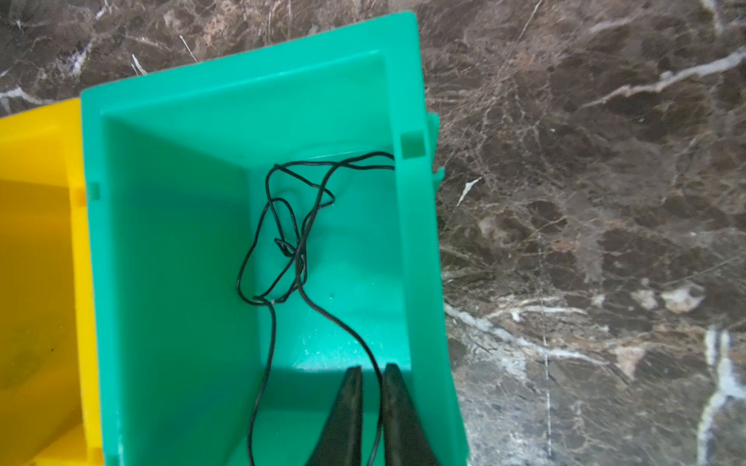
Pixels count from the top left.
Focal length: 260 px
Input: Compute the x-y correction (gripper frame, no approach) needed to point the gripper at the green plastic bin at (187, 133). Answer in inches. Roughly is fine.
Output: left: 3 in, up: 3 in
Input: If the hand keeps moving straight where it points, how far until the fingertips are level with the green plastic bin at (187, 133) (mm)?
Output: 52 mm
